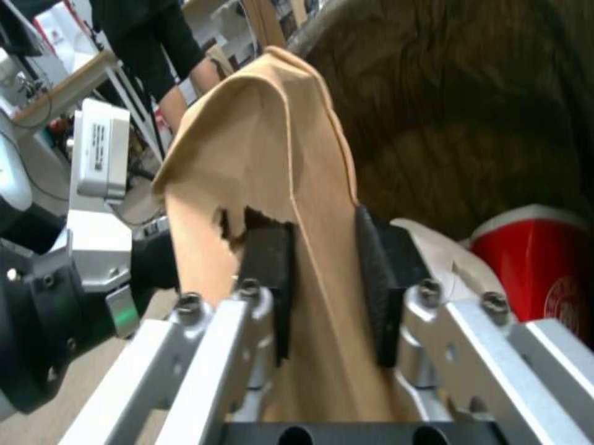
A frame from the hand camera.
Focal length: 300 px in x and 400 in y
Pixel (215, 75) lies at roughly 149.3 centimeters from the camera.
